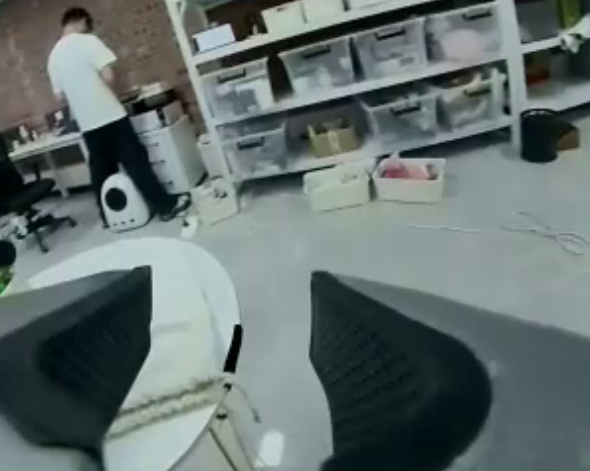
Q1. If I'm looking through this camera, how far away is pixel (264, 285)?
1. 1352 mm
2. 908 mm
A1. 1

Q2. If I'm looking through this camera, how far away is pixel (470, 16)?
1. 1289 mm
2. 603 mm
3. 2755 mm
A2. 1

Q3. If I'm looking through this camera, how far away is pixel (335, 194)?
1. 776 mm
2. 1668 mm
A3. 2

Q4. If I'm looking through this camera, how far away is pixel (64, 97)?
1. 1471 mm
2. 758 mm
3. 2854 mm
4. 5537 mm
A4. 1

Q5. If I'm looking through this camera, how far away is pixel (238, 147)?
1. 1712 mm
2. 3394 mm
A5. 1

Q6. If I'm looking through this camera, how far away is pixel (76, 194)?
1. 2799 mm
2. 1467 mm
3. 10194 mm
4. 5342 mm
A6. 1

